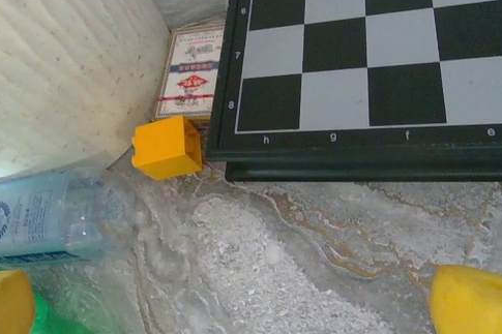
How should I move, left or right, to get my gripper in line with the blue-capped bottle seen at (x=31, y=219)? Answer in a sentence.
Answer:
Measured against the claw, the blue-capped bottle seen at (x=31, y=219) lies left.
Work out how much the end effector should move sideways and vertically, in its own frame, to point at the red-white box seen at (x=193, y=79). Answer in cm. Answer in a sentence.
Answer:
The in-plane displacement from the gripper axis to the red-white box seen at (x=193, y=79) amounts to 2.7 cm to the left and 2.2 cm down.
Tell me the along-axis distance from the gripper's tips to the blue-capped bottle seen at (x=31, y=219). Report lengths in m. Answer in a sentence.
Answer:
Along the gripper's pointing direction, the blue-capped bottle seen at (x=31, y=219) lies ahead of the fingertips by 0.141 m.
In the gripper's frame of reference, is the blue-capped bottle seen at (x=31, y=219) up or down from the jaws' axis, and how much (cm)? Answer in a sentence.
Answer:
In the end effector's frame, the vertical correction needed to align with the blue-capped bottle seen at (x=31, y=219) is 8.6 cm down.
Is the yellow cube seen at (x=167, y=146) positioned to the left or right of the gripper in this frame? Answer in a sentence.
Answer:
From the hand's current position, the yellow cube seen at (x=167, y=146) is to the left.
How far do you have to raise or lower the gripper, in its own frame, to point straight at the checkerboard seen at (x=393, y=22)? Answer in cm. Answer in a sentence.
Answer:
In gripper coordinates, the vertical correction needed to align with the checkerboard seen at (x=393, y=22) is 2.9 cm up.
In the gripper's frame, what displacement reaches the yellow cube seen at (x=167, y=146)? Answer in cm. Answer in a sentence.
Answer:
The fingertips will meet the yellow cube seen at (x=167, y=146) after a gripper-frame move of 4.2 cm to the left, 5.3 cm down and 18.0 cm forward.
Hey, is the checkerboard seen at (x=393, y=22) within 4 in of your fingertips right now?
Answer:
nope
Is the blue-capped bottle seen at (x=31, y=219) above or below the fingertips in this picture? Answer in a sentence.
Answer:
The blue-capped bottle seen at (x=31, y=219) appears above the fingertips in the picture.
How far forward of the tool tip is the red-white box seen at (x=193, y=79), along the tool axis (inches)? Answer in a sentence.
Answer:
The fingertips would draw level with the red-white box seen at (x=193, y=79) after a forward move of 9.2 in.
